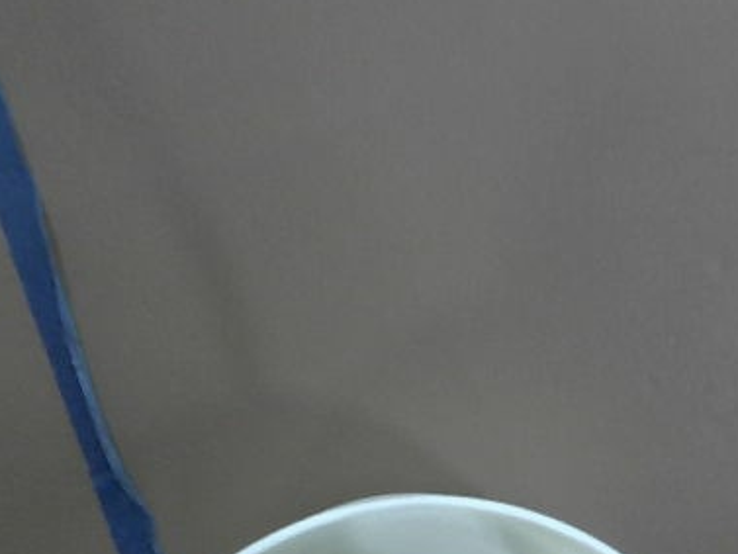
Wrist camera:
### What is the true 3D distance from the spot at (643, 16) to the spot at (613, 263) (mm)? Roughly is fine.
Close to 54mm.

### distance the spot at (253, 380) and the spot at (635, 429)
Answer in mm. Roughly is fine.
86mm or so.

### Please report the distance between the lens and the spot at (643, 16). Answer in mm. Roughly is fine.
The depth is 199mm.

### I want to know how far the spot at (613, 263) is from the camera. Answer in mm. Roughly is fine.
Close to 202mm.

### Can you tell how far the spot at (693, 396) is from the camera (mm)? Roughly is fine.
Around 203mm.

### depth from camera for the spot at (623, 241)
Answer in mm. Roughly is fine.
Looks like 202mm.

